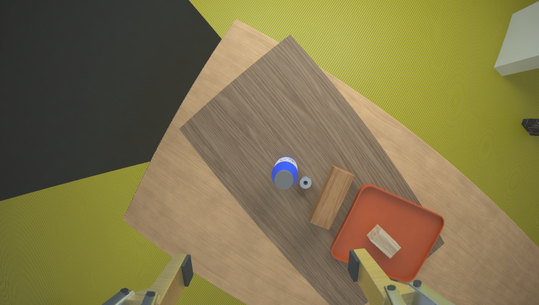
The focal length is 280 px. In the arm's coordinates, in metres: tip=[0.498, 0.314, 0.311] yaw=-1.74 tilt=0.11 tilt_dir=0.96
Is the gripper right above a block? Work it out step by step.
Block: pixel (330, 197)
Spot straight below the gripper: (284, 182)
Gap right in the picture: about 0.089 m
Gap up in the picture: about -0.055 m
Picture right, in the arm's axes = (cos(yaw), sin(yaw)) = (cos(-1.74), sin(-1.74)) = (-0.168, -0.986)
Picture up, in the arm's axes = (-sin(yaw), cos(yaw)) = (0.986, -0.168)
Move = gap right * picture right + gap up * picture up = 0.089 * (-0.168, -0.986) + (-0.055) * (0.986, -0.168) = (-0.069, -0.079) m
Target = tip + move = (0.498, 0.314) + (-0.069, -0.079) = (0.429, 0.235) m
Distance to move = sqrt((-0.069)^2 + (-0.079)^2) = 0.105 m
Lined up (within 0.02 m)? 0.105 >= 0.02, so no
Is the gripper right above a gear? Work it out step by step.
Gear: pixel (305, 185)
Spot straight below the gripper: (284, 182)
Gap right in the picture: about 0.038 m
Gap up in the picture: about -0.033 m
Picture right, in the arm's axes = (cos(yaw), sin(yaw)) = (cos(-1.74), sin(-1.74)) = (-0.168, -0.986)
Picture up, in the arm's axes = (-sin(yaw), cos(yaw)) = (0.986, -0.168)
Move = gap right * picture right + gap up * picture up = 0.038 * (-0.168, -0.986) + (-0.033) * (0.986, -0.168) = (-0.039, -0.032) m
Target = tip + move = (0.498, 0.314) + (-0.039, -0.032) = (0.459, 0.282) m
Distance to move = sqrt((-0.039)^2 + (-0.032)^2) = 0.050 m
Lined up (within 0.02 m)? 0.050 >= 0.02, so no
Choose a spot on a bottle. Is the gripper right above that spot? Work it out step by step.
Bottle: pixel (285, 173)
Spot straight below the gripper: (284, 182)
Gap right in the picture: about 0.001 m
Gap up in the picture: about 0.014 m
Picture right, in the arm's axes = (cos(yaw), sin(yaw)) = (cos(-1.74), sin(-1.74)) = (-0.168, -0.986)
Picture up, in the arm's axes = (-sin(yaw), cos(yaw)) = (0.986, -0.168)
Move = gap right * picture right + gap up * picture up = 0.001 * (-0.168, -0.986) + 0.014 * (0.986, -0.168) = (0.014, -0.003) m
Target = tip + move = (0.498, 0.314) + (0.014, -0.003) = (0.512, 0.311) m
Distance to move = sqrt(0.014^2 + (-0.003)^2) = 0.014 m
Lined up (within 0.02 m)? 0.014 < 0.02, so yes
